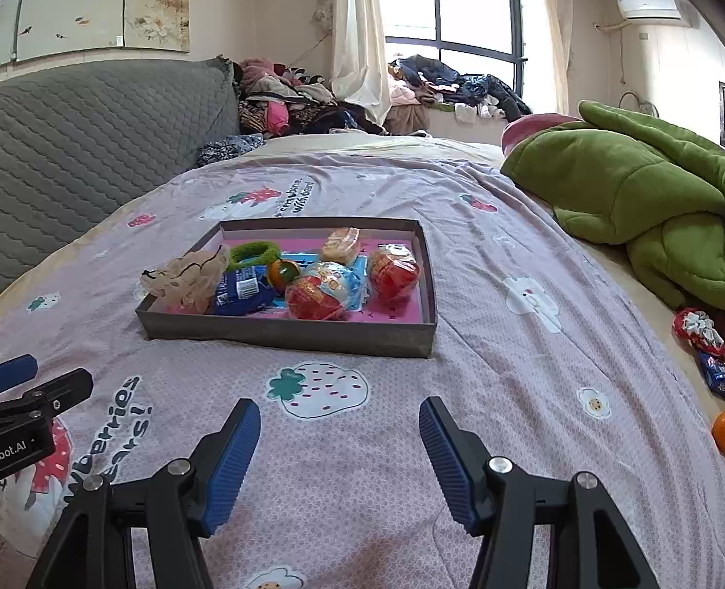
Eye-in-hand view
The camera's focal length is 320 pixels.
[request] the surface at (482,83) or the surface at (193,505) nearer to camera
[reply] surface at (193,505)
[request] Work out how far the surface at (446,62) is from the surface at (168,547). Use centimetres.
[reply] 360.0
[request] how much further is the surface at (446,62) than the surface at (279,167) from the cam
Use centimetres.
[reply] 169.7
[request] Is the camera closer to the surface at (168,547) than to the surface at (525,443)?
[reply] yes
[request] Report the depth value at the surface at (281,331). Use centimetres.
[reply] 25.8
